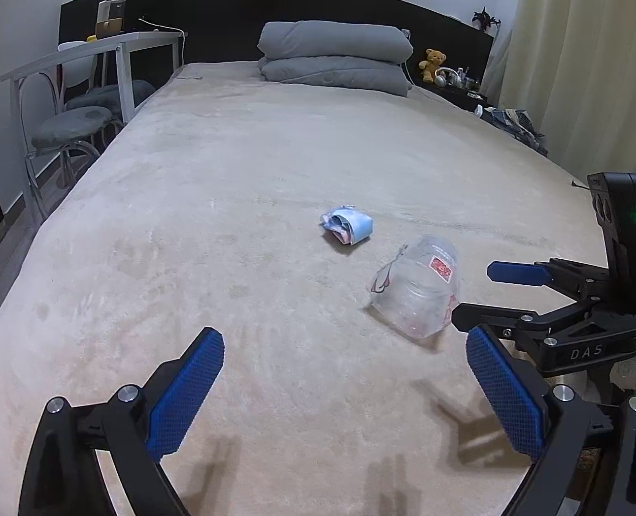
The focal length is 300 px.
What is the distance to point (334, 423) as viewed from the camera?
0.181 meters

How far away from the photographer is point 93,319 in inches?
7.98

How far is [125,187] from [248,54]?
1.568 metres

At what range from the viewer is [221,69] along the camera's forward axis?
1234 millimetres

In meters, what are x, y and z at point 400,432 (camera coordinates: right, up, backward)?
(0.054, -0.121, -0.179)

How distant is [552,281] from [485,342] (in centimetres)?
16.0

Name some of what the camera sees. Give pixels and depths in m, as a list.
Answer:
- bed [197,224]: 0.304 m

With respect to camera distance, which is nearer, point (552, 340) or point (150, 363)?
point (552, 340)

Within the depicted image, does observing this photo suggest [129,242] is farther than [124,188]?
No

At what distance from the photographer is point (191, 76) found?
3.510 feet

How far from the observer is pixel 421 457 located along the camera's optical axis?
6.55 inches

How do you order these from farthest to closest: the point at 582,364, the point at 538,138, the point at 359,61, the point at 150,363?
1. the point at 538,138
2. the point at 359,61
3. the point at 150,363
4. the point at 582,364

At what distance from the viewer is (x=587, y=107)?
979mm

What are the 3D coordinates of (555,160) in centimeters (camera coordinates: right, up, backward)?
(135.5, 55.8, -129.2)

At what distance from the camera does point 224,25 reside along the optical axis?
4.284 ft

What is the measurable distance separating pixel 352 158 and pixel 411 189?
122mm

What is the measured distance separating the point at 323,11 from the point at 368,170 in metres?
1.604

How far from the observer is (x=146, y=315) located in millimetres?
220
